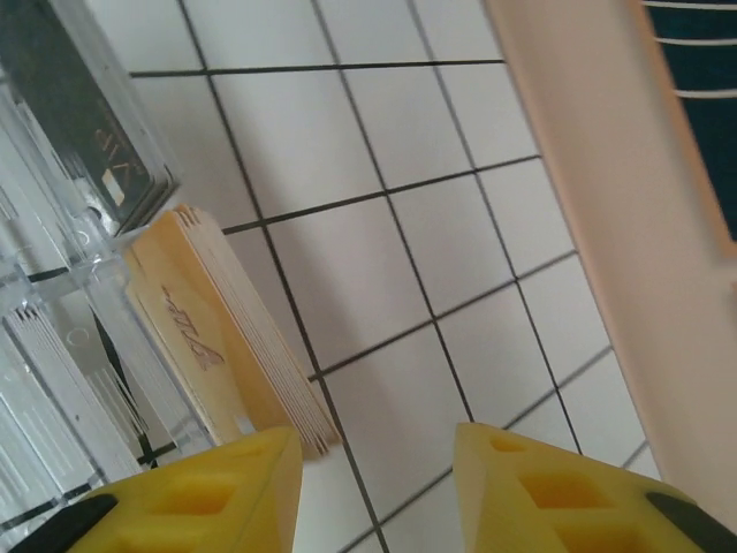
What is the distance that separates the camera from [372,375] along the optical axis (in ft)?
0.972

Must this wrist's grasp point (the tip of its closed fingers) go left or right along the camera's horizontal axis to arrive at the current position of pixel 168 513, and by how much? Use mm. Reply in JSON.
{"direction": "left", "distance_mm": 32}

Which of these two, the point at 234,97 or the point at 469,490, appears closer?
the point at 469,490

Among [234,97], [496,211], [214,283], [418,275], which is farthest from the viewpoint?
[496,211]

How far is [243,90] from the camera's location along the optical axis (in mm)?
289

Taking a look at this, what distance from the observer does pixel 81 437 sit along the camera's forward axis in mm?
147

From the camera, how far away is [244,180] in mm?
277

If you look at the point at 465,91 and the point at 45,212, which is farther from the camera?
the point at 465,91

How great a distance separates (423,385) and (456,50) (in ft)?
0.977

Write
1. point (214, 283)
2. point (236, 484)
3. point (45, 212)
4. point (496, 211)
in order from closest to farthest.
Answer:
point (236, 484), point (214, 283), point (45, 212), point (496, 211)

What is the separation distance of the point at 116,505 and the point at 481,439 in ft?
0.191

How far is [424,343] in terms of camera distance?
32.3 centimetres

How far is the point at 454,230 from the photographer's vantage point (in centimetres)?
36.0

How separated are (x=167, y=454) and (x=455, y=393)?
0.193 metres

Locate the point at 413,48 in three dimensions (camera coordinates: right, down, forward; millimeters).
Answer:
(38, -194, 379)

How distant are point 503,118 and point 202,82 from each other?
0.898 feet

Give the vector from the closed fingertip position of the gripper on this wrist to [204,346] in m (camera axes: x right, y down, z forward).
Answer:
(-0.056, -0.013, 0.057)

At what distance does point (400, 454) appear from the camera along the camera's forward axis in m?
0.295

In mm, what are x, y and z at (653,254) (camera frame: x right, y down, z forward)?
(260, -25, 412)

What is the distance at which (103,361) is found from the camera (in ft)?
0.720

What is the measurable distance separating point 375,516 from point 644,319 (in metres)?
0.320

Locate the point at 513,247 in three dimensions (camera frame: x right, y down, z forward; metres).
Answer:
(0.126, -0.030, 0.394)

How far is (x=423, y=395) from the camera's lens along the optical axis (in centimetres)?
31.4

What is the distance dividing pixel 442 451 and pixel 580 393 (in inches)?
6.50

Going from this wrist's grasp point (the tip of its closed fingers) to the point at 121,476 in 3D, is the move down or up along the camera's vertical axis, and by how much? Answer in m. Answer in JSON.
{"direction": "down", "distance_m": 0.031}

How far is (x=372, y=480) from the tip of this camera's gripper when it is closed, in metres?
0.208

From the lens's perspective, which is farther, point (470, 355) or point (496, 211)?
point (496, 211)
